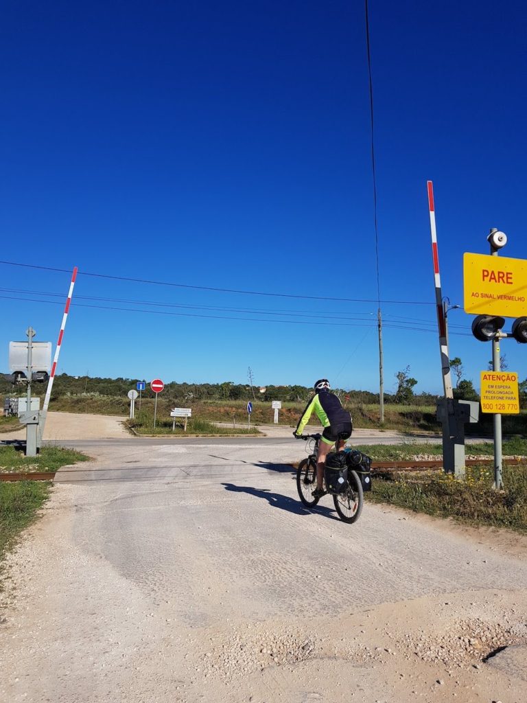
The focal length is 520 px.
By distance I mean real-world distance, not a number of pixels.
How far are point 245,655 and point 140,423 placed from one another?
31.3m

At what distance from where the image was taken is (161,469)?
13922mm

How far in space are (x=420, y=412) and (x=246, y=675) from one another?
49.8 m

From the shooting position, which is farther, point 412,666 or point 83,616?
point 83,616

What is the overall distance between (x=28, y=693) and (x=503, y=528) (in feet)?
19.0

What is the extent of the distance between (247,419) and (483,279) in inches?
1560

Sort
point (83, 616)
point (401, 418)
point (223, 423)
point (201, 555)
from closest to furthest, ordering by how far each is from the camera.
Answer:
point (83, 616)
point (201, 555)
point (223, 423)
point (401, 418)

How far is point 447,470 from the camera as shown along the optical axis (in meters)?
9.99

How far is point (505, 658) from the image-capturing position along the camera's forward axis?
3473 millimetres

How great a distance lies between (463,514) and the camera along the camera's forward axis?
747 centimetres

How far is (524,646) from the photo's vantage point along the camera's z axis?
364 cm

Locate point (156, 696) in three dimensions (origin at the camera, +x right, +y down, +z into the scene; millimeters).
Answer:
(-635, 2037, 3098)

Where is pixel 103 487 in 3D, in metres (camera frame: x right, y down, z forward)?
(-3.34, 2.83, 10.93)

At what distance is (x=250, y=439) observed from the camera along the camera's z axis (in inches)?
1065

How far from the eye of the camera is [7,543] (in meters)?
6.34

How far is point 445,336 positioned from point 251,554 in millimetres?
5878

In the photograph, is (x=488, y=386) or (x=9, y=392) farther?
(x=9, y=392)

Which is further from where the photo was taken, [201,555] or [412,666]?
[201,555]

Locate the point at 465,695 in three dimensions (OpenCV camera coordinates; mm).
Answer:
(1186, 2019, 3076)

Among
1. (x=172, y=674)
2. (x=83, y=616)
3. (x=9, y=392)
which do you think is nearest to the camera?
(x=172, y=674)

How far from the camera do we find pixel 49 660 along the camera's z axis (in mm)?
3518

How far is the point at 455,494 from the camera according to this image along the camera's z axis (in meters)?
8.27

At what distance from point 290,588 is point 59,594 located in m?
2.10
